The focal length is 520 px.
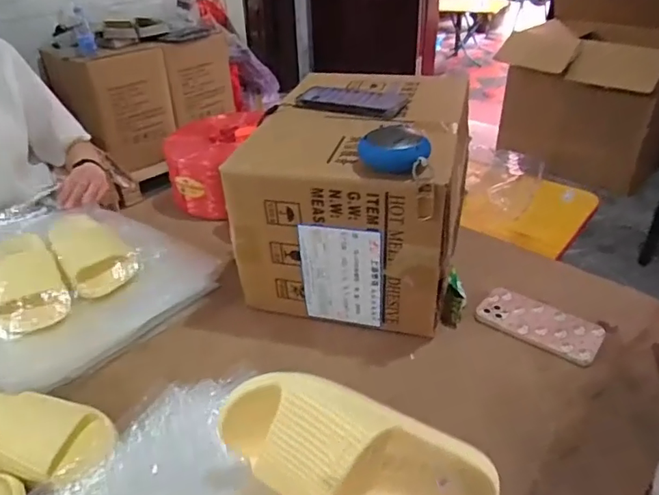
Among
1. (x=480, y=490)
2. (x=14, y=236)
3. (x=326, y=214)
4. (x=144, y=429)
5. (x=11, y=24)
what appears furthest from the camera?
(x=11, y=24)

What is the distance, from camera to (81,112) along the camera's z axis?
7.041 ft

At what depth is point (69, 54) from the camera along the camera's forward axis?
1.974m

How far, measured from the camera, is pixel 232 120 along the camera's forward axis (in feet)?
3.446

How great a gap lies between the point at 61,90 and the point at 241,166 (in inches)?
74.05

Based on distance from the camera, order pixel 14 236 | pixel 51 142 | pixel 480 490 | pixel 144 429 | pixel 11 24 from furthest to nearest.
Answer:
1. pixel 11 24
2. pixel 51 142
3. pixel 14 236
4. pixel 144 429
5. pixel 480 490

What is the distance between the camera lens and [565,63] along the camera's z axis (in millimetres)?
1808

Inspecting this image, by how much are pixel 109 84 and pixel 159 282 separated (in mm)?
1583

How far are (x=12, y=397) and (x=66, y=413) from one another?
70 mm

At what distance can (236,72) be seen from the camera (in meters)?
2.404

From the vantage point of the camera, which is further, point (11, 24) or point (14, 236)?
point (11, 24)

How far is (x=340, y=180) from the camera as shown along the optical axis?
1.970ft

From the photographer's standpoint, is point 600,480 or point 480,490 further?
point 600,480

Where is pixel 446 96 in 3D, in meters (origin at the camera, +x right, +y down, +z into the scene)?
(0.175, -0.226, 0.779)

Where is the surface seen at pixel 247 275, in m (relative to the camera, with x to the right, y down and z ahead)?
(-0.114, 0.039, 0.725)

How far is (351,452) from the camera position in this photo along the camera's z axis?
0.443 metres

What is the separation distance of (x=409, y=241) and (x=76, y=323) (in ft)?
1.538

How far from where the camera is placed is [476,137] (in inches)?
99.93

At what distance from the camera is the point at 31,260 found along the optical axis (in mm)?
784

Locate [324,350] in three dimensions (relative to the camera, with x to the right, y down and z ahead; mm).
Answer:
(-7, 142, 719)

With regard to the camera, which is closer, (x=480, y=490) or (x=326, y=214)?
(x=480, y=490)

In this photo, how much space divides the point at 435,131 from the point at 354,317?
0.890 ft

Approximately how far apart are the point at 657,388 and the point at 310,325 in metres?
0.441
